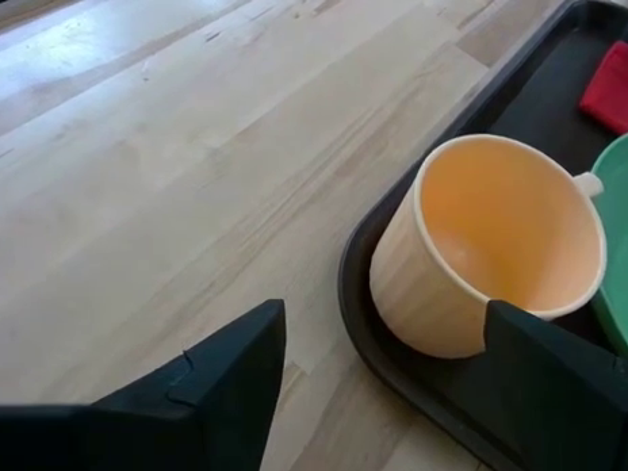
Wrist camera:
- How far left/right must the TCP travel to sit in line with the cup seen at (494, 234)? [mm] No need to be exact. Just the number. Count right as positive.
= 68
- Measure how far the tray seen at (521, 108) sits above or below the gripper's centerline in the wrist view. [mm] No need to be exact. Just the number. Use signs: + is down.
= -41
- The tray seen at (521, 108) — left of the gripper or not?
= no
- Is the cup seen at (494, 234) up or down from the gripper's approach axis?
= down
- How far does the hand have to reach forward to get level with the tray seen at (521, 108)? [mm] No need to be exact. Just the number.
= 272
